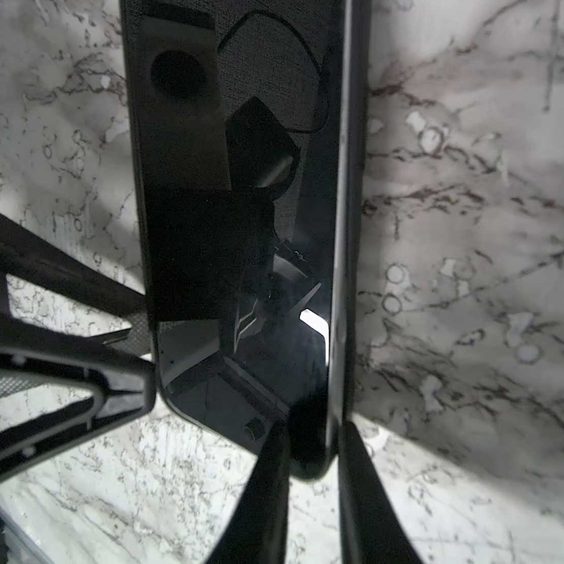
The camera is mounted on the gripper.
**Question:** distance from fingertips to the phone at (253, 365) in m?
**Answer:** The phone at (253, 365) lies roughly 0.028 meters from the fingertips.

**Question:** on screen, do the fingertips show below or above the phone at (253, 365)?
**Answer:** The fingertips appear below the phone at (253, 365) in the picture.

